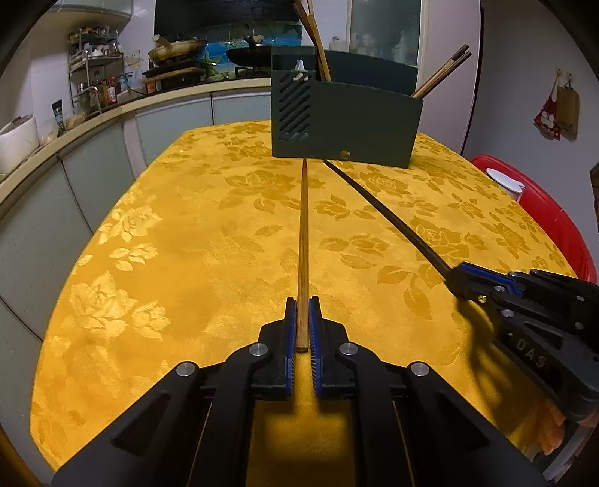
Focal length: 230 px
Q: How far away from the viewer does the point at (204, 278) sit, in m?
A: 0.15 metres
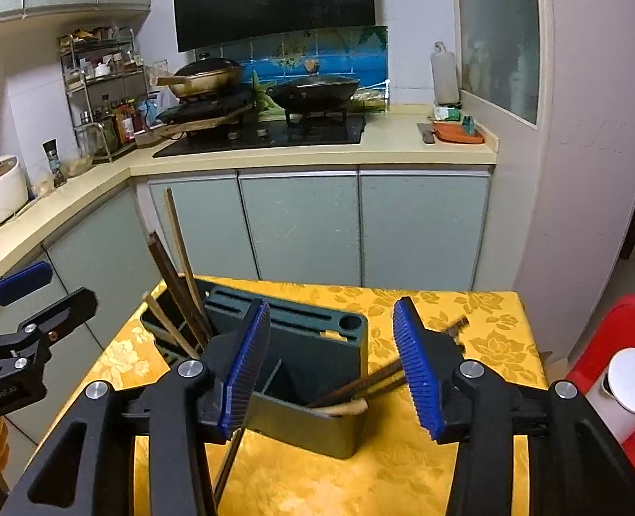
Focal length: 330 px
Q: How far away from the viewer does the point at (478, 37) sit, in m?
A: 0.81 metres
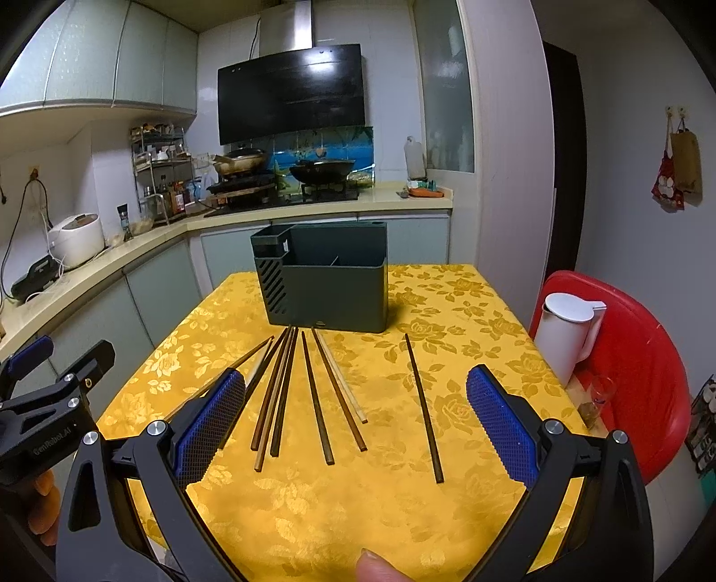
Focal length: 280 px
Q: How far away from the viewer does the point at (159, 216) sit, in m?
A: 1.16 metres
